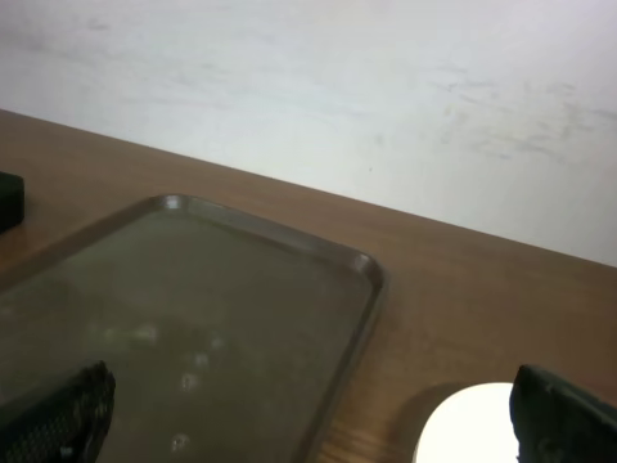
Which of the surface at (162,371) or the white wall at (327,104) is the shorter distance from the camera?
the surface at (162,371)
Which of the surface at (519,284) or the surface at (501,233) is the shorter distance from the camera?
the surface at (519,284)
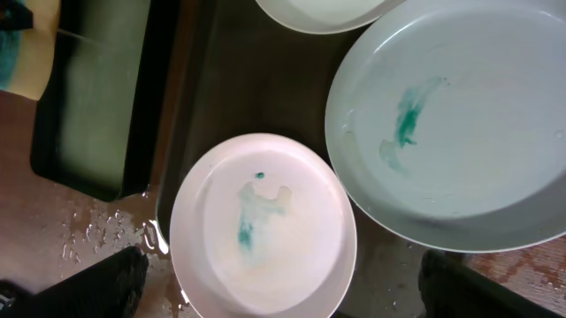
Which of the surface at (413,56) or the wooden table at (88,234) is the shorter distance from the camera?
the surface at (413,56)
Which of the surface at (109,166) or the surface at (202,223) is the shorter distance from the camera?
the surface at (202,223)
